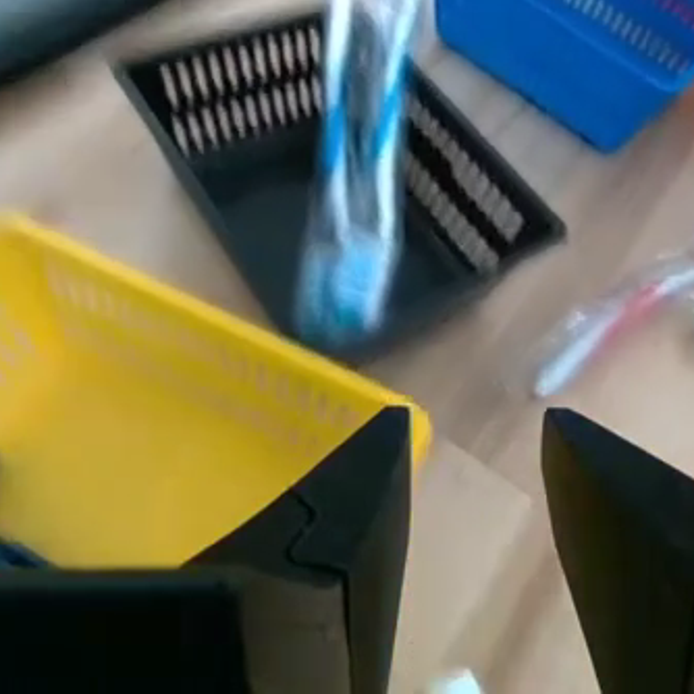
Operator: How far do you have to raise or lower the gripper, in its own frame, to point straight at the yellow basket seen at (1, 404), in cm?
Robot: Down by 4.7 centimetres.
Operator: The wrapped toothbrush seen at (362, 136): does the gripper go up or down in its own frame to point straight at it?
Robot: Up.
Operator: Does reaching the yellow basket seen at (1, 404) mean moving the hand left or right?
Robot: Left.
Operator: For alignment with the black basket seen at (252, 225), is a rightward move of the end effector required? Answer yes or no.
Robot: No.
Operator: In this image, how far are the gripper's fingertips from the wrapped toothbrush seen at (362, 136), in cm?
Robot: 18.8 centimetres.
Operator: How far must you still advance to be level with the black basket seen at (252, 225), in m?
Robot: 0.192 metres.
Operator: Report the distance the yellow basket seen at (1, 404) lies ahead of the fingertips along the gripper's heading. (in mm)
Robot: 107 millimetres.
